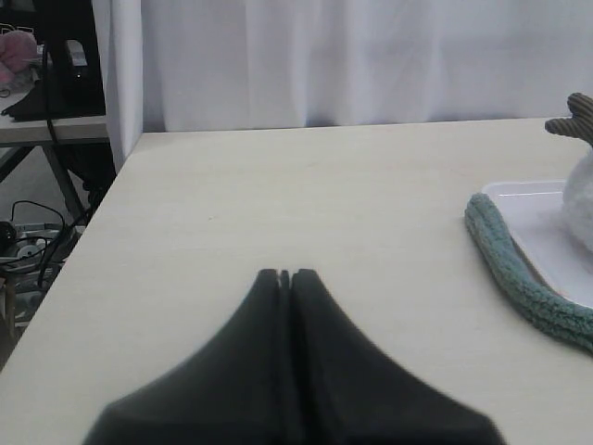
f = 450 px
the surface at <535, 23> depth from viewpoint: 618 millimeters
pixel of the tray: <519, 197>
